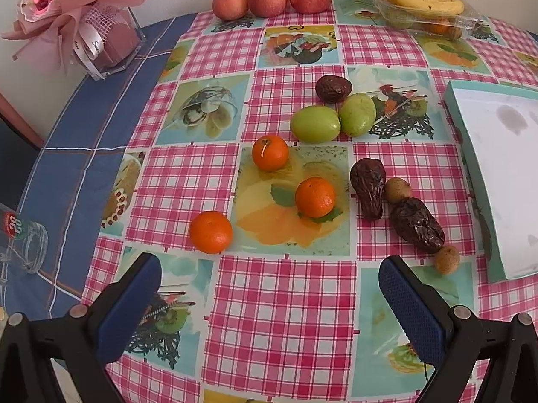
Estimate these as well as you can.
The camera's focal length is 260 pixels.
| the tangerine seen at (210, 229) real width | 3.8 cm. |
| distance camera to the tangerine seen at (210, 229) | 22.0 cm. |
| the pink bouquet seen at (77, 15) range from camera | 24.9 cm. |
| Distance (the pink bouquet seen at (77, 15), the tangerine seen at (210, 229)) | 36.3 cm. |
